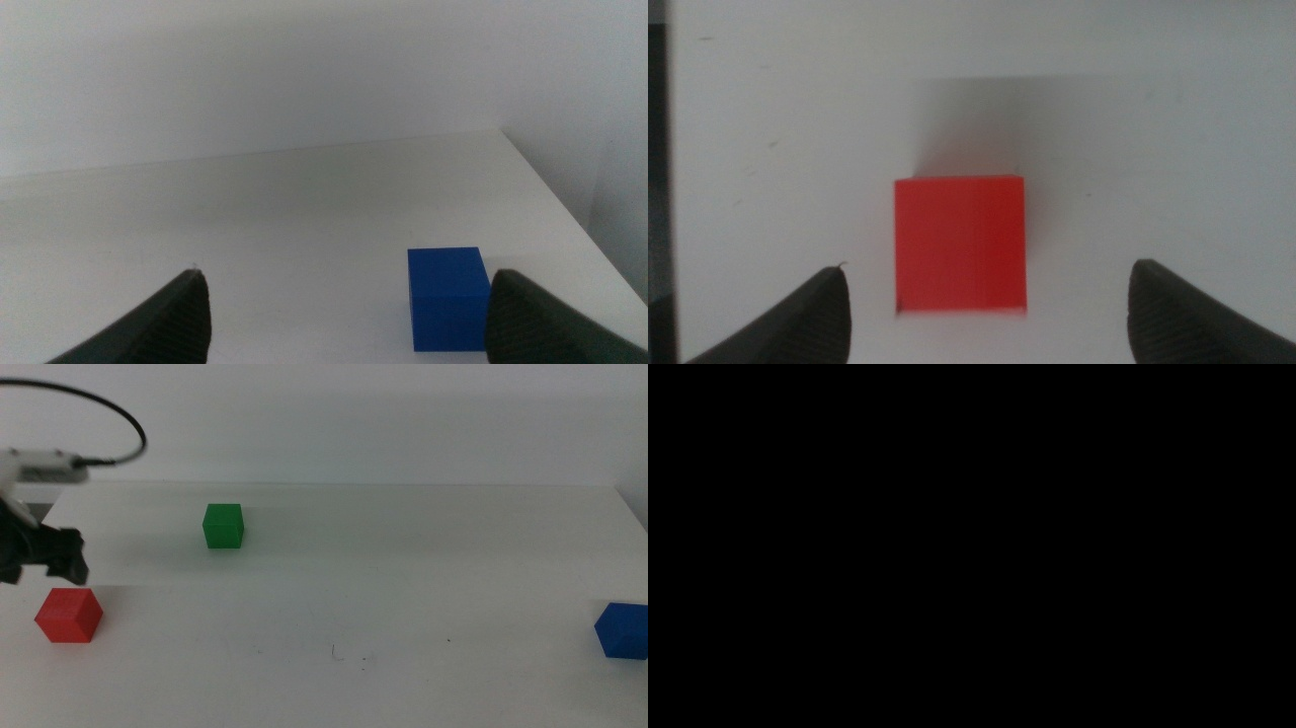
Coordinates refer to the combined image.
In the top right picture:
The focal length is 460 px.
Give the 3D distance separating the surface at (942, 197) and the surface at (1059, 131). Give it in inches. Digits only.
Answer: 3.3
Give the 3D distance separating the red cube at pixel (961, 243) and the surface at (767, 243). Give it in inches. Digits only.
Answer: 4.5
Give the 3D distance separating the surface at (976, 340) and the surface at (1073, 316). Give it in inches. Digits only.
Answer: 2.0
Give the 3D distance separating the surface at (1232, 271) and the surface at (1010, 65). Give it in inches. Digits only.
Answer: 6.0
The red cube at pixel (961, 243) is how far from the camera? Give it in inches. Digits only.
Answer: 7.1
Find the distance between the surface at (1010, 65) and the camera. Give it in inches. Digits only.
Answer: 9.1
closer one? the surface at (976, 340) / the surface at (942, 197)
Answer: surface at (942, 197)
